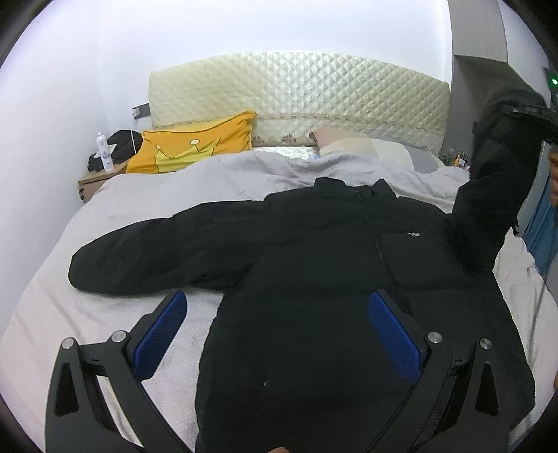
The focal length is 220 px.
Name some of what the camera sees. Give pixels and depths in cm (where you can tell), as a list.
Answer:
- pale bedspread [63,314]
- white bottle [104,153]: 76.2 cm
- yellow pillow [195,146]: 83.1 cm
- black jacket [314,251]: 36.3 cm
- nightstand [94,181]: 81.5 cm
- grey blanket [244,174]: 58.3 cm

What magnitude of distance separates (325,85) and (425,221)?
79.8 centimetres

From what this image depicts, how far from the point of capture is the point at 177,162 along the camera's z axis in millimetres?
757

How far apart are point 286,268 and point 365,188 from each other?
0.335 m

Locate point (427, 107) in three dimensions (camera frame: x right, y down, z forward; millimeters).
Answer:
(815, -656, 803)

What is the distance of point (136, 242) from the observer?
0.340 meters

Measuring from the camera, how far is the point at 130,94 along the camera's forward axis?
2.930 feet

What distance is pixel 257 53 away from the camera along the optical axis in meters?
0.751

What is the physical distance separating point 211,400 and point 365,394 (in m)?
0.167

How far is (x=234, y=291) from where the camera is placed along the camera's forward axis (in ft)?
1.049

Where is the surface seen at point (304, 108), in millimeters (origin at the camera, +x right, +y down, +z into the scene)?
(136, -580, 911)

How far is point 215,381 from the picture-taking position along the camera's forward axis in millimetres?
187

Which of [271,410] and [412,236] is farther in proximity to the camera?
[412,236]

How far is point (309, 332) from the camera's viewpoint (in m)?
0.246

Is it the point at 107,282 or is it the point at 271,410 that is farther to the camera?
the point at 107,282

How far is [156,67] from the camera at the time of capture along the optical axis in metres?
0.804

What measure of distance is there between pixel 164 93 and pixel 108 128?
594 mm

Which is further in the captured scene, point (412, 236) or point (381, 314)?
point (412, 236)
